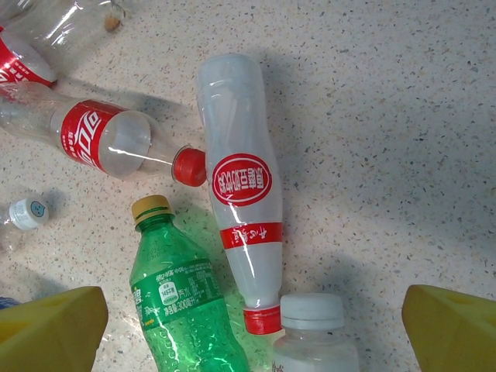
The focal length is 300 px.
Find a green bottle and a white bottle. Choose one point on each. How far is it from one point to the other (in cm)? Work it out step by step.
Green bottle: pixel (186, 310), depth ≈ 19.6 cm
White bottle: pixel (240, 201), depth ≈ 20.8 cm
Gap across the image ≈ 7.8 cm
Depth gap = 20.8 - 19.6 = 1.2 cm
Straight-line distance = sqrt(gap across the image^2 + depth gap^2) = sqrt(7.8^2 + 1.2^2) = 7.9 cm
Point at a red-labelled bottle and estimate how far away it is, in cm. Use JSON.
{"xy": [101, 143], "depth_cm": 24.3}
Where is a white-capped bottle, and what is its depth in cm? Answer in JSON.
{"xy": [314, 341], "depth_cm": 17.6}
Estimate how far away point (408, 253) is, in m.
0.219
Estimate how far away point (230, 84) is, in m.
0.221
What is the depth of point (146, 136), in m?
0.248
